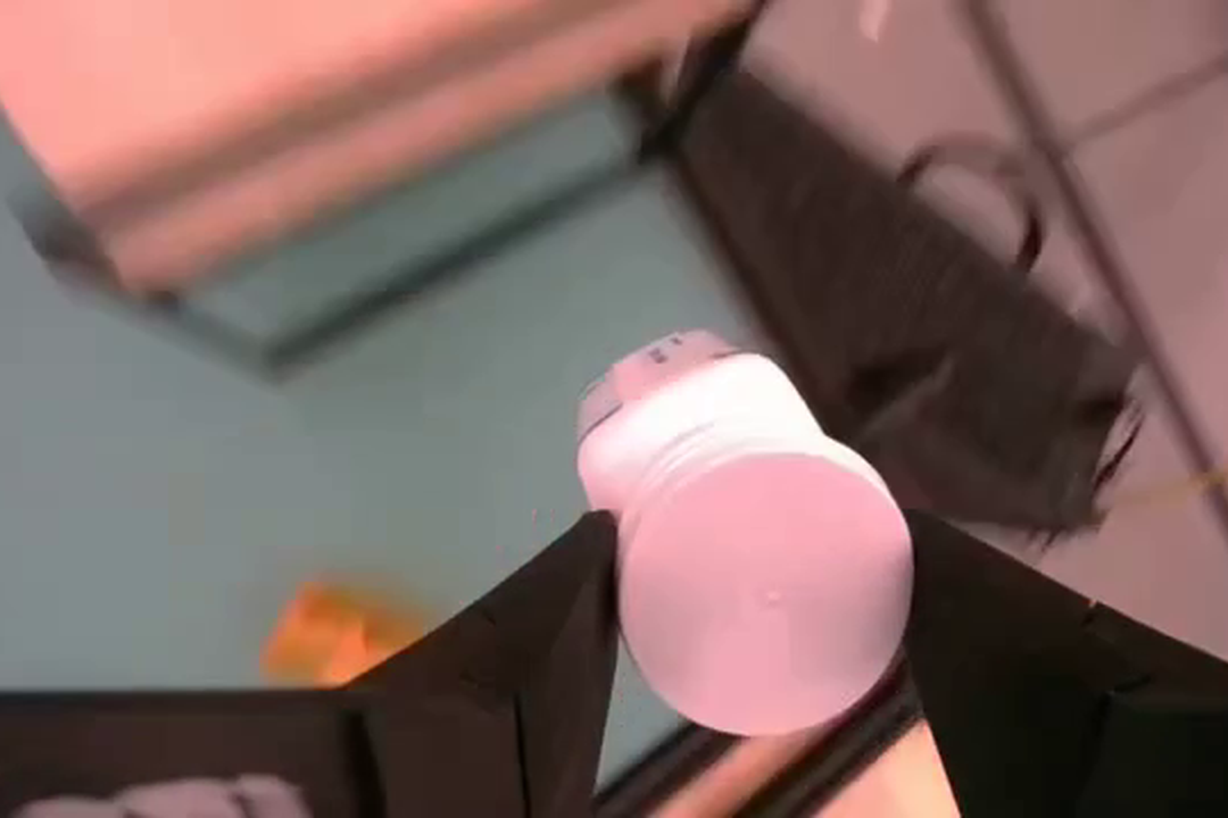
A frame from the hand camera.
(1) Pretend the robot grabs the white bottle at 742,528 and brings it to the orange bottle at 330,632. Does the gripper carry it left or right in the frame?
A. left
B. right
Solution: A
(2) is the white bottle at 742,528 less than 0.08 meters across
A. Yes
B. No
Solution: A
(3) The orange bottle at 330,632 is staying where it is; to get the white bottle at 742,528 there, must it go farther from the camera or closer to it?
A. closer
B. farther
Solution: B
